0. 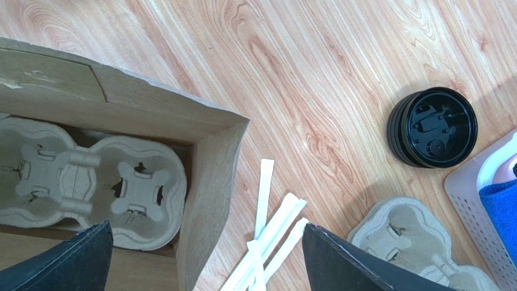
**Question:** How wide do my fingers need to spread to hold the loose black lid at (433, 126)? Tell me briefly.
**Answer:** Looks like 9.9cm.

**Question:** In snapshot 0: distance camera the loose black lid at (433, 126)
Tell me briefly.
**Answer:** It's about 41.9cm away.

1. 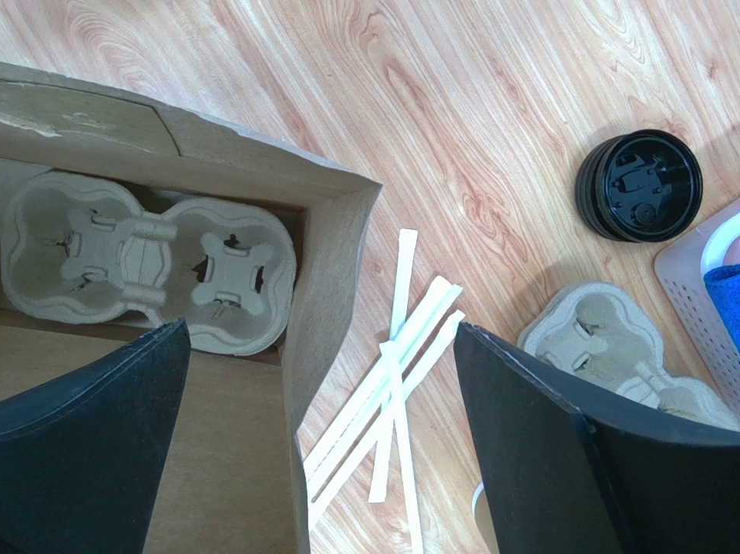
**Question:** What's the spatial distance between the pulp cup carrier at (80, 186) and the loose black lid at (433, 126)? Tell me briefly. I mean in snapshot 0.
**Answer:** Close to 40.0cm.

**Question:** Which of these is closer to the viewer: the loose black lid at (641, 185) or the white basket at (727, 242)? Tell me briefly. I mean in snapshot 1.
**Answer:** The white basket is the nearer one.

